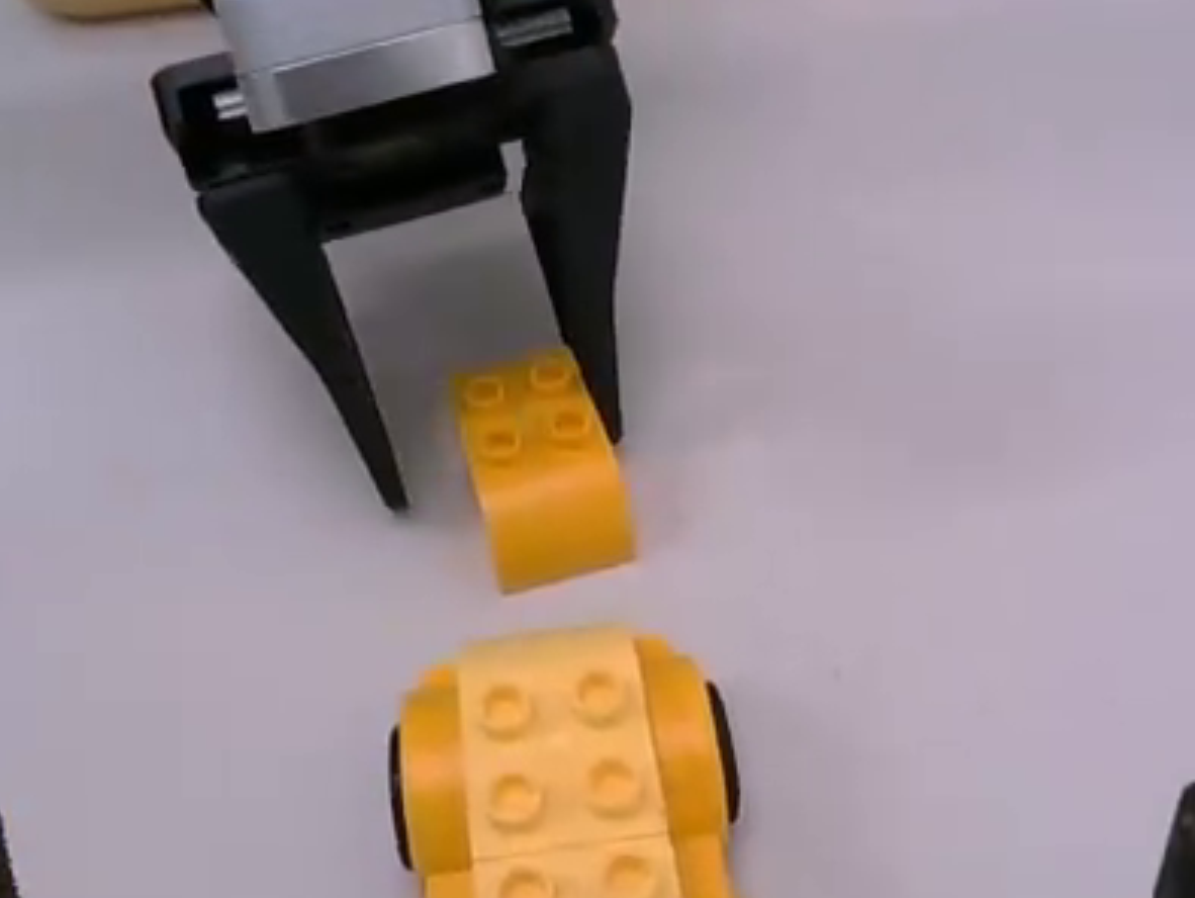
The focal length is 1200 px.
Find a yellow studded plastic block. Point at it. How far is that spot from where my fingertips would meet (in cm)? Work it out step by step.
Where the fingertips would meet: pixel (582, 859), depth ~ 9.5 cm
Yellow studded plastic block: pixel (547, 477), depth ~ 25.9 cm
Ahead = object depth - fingertip depth = 25.9 - 9.5 = 16.4 cm
Right of the fingertips ~ -0.6 cm
Down from the fingertips ~ -2.3 cm
Distance = sqrt(ahead**2 + right**2 + down**2) = sqrt(16.4**2 + (-0.6)**2 + (-2.3)**2) = 16.6 cm
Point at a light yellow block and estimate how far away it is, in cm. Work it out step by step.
Position in the image: (559, 759)
Edges: (464, 756), (646, 725)
Size in the image = sqrt((646 - 464)**2 + (756 - 725)**2) = 185 px
Physical size ~ 3.1 cm
Distance from the camera = focal length * physical size / size in the image = 1200 * 3.1 / 185 = 20.1 cm
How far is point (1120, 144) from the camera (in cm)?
36.0
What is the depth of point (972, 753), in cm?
23.4
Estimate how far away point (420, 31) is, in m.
0.196
